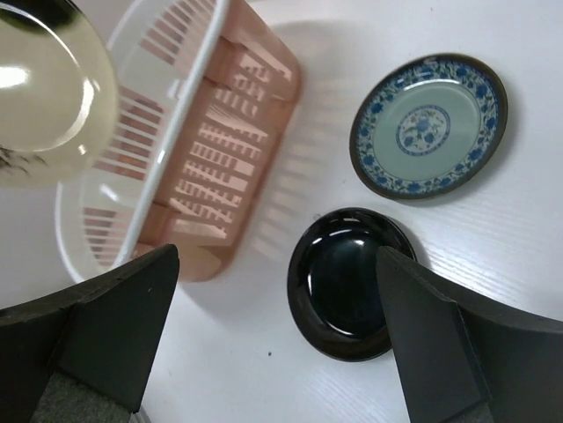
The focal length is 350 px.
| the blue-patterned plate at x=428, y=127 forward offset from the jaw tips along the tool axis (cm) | 20.1 |
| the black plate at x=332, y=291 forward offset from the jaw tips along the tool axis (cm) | 8.6 |
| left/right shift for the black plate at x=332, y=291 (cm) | right 5.1 |
